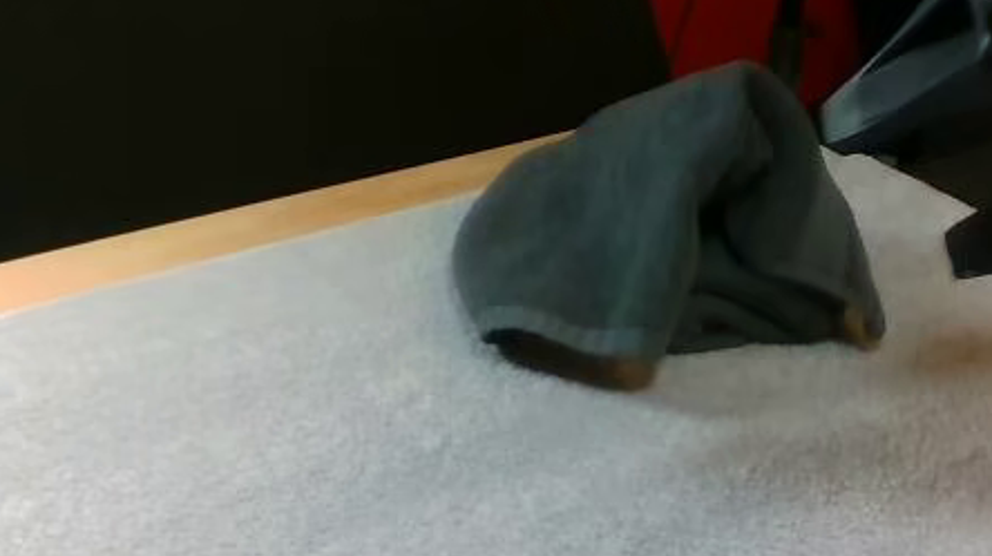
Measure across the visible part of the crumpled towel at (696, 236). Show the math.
Actual size ≈ 20.8 cm
Endpoints: (463, 309), (841, 192)
Apparent size = √((841 - 463)² + (309 - 192)²) = 396 px
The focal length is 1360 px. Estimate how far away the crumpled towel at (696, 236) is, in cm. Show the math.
Distance = focal length · actual size / apparent size = 1360 · 20.8 / 396 = 71.4 cm
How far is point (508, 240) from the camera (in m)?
0.725
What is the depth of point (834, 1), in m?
1.483
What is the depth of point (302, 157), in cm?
126.3
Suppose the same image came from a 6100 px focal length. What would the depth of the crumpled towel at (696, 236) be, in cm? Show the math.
Distance = focal length · actual size / apparent size = 6100 · 20.8 / 396 = 320.4 cm
